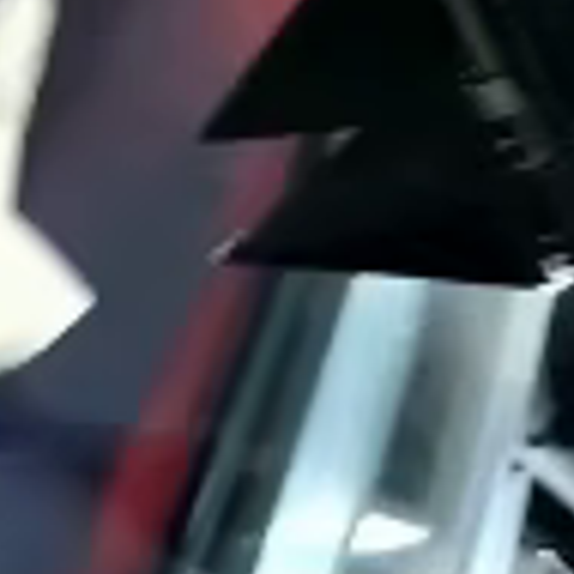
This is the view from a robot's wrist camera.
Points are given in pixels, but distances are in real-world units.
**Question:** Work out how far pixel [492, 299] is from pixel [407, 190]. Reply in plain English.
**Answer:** The distance separating pixel [492, 299] and pixel [407, 190] is roughly 32.6cm.

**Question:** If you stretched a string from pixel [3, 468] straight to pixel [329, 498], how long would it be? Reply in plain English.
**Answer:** A string stretched from pixel [3, 468] to pixel [329, 498] would measure 14.6cm.

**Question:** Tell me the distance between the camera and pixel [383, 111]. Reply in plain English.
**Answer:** In camera coordinates, pixel [383, 111] has a depth of 39.0cm.

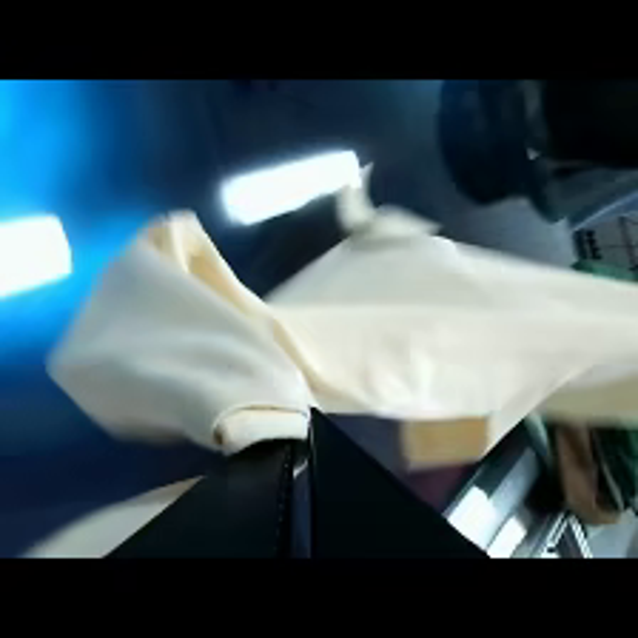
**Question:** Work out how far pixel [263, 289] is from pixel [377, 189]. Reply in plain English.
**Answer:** The distance separating pixel [263, 289] and pixel [377, 189] is roughly 24.3cm.

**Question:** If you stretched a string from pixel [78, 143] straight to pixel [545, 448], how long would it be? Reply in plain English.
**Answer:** A string stretched from pixel [78, 143] to pixel [545, 448] would measure 72.1cm.

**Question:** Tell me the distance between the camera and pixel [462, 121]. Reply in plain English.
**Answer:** In camera coordinates, pixel [462, 121] has a depth of 95.3cm.

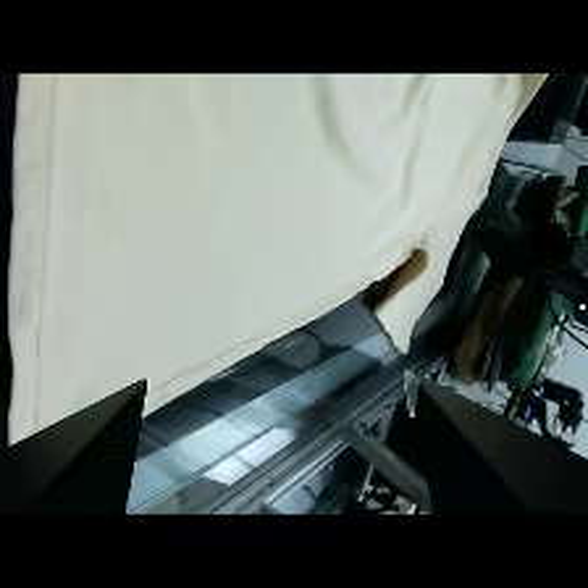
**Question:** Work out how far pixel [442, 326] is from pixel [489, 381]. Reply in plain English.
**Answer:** The distance separating pixel [442, 326] and pixel [489, 381] is roughly 14.9cm.

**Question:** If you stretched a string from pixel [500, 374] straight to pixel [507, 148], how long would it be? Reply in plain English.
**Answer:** A string stretched from pixel [500, 374] to pixel [507, 148] would measure 33.8cm.

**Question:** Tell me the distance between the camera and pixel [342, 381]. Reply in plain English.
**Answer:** In camera coordinates, pixel [342, 381] has a depth of 62.9cm.

